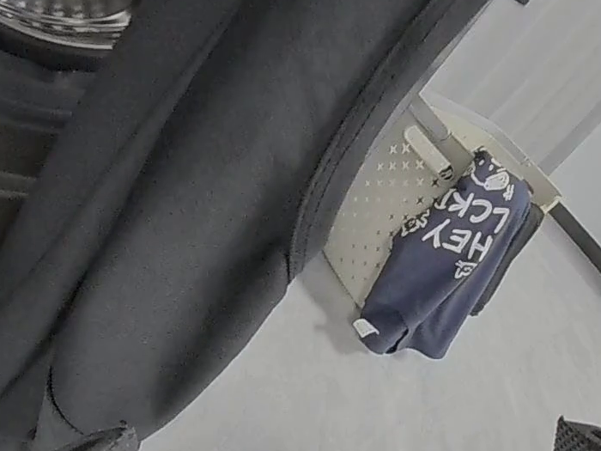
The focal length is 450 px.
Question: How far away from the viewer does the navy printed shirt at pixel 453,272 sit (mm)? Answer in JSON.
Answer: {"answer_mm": 635}

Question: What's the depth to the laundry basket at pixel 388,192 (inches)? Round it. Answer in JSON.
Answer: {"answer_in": 29}

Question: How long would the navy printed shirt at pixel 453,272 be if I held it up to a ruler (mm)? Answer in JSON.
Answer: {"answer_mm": 329}

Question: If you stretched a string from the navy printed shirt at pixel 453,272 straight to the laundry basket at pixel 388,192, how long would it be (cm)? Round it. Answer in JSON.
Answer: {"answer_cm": 18}

